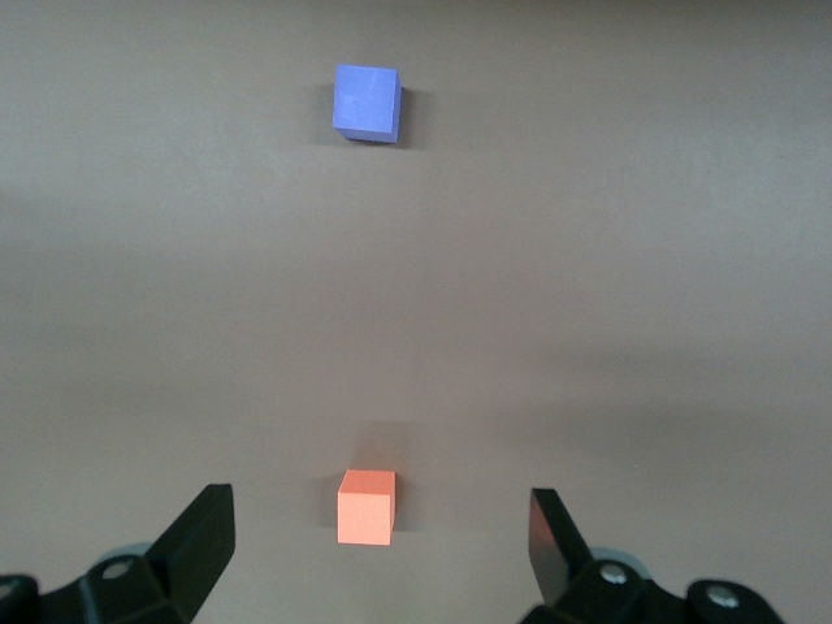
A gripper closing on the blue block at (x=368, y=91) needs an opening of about sixty-four millimetres.
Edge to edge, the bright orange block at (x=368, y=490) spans sixty-five millimetres.
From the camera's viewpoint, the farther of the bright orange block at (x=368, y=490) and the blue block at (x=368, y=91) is the bright orange block.
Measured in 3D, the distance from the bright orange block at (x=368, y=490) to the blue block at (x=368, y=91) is four hundred thirty-one millimetres.
